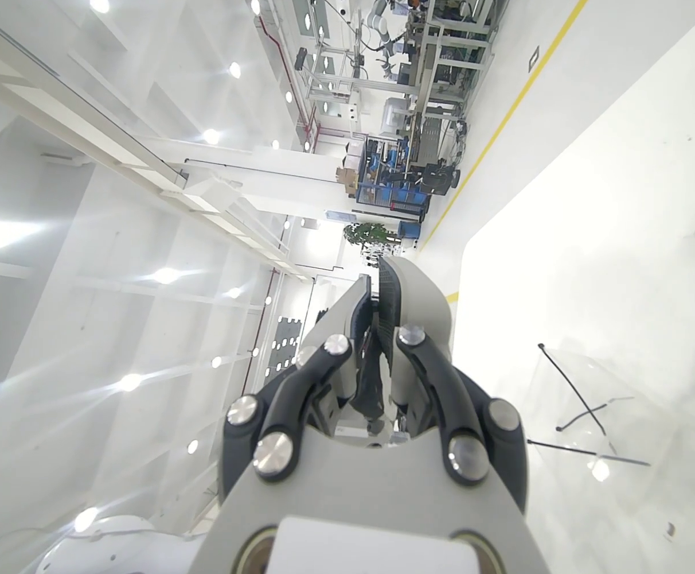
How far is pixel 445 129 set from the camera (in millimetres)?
3790

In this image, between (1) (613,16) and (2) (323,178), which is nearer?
(1) (613,16)

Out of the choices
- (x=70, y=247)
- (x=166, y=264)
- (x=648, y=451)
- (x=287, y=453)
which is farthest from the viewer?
(x=166, y=264)

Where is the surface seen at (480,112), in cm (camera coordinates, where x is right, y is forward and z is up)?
(157.7, 276.7, 206.6)

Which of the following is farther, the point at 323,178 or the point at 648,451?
the point at 323,178

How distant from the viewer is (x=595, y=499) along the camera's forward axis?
206mm

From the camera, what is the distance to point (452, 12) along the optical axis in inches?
107.35

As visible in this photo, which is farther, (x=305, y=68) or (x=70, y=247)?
(x=70, y=247)

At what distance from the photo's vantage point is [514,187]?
1.73 m

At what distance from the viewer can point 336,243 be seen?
7.21 meters

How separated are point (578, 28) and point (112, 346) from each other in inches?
246.74

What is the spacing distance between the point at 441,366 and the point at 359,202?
513.3 cm

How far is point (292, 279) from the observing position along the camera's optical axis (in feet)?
25.38

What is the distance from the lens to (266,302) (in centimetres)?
765.9

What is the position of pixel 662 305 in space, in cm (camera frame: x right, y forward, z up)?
(24.4, 17.4, -1.4)

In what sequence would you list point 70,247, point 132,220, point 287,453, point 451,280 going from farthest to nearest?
point 132,220 → point 70,247 → point 451,280 → point 287,453

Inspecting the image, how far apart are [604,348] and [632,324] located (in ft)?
0.11

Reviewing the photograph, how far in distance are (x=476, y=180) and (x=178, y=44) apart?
5.54 meters

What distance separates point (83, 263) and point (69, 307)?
24.78 inches

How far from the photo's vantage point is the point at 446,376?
0.241 ft

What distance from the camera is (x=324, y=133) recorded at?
6552 mm

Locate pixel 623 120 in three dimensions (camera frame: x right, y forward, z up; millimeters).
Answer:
(292, 232, 176)

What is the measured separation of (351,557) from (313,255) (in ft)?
24.52
